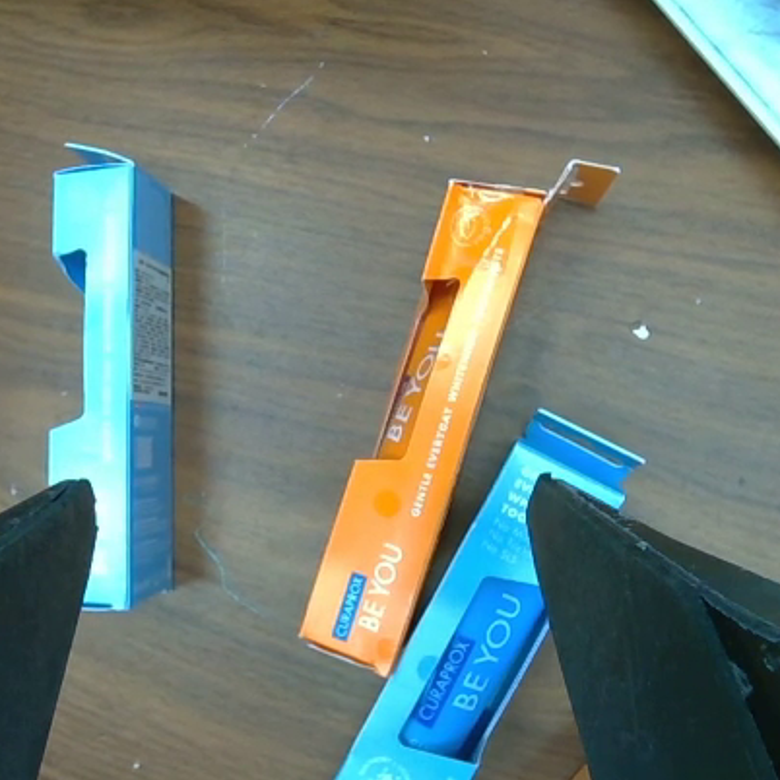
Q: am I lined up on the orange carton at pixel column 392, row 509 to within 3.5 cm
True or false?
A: False
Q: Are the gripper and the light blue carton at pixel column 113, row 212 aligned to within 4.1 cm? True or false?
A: False
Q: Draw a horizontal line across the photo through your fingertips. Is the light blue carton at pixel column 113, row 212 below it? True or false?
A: False.
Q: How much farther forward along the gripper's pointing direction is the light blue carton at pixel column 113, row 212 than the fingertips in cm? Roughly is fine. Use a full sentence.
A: Counting only the direction the gripper points, the light blue carton at pixel column 113, row 212 is ahead of the jaw tips by 14 cm.
